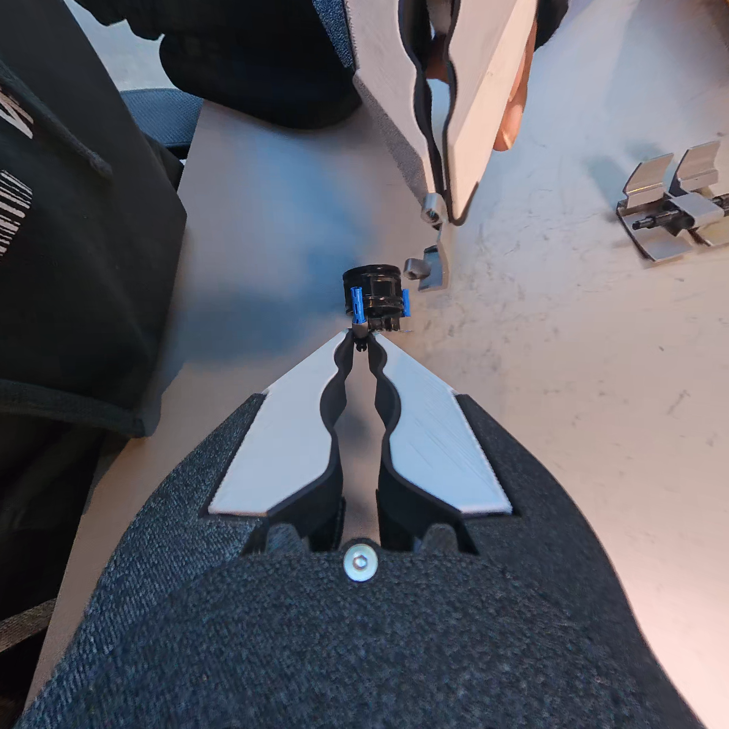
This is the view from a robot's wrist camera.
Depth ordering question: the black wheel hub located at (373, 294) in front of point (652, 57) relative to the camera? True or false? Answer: true
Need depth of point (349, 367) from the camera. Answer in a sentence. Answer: The distance between the lens and point (349, 367) is 4.9 in.
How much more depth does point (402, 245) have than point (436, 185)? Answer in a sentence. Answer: Point (402, 245) is more remote from the camera than point (436, 185) by 3.2 in.
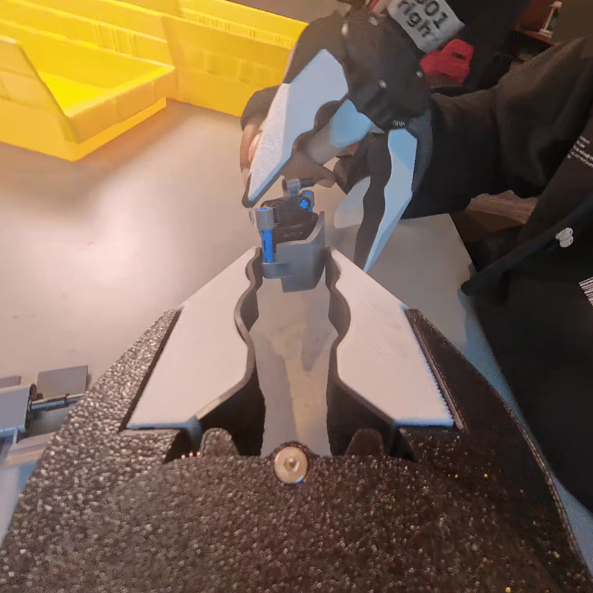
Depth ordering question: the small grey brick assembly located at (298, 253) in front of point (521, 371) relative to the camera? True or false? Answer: true
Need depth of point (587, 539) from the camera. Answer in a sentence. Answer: The distance between the lens and point (587, 539) is 6.6 in.
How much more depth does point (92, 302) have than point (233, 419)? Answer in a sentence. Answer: Point (92, 302) is more remote from the camera than point (233, 419) by 5.3 in.
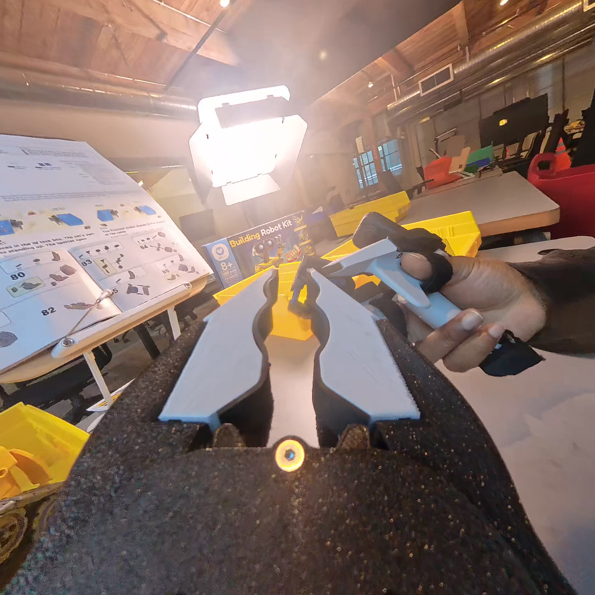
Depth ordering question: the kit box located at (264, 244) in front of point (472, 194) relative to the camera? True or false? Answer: true
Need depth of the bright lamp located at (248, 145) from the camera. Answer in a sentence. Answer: The distance between the lens and the bright lamp located at (248, 145) is 25.6 in.
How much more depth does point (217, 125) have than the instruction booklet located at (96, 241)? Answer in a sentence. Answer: Point (217, 125) is more remote from the camera than the instruction booklet located at (96, 241) by 3.3 in.
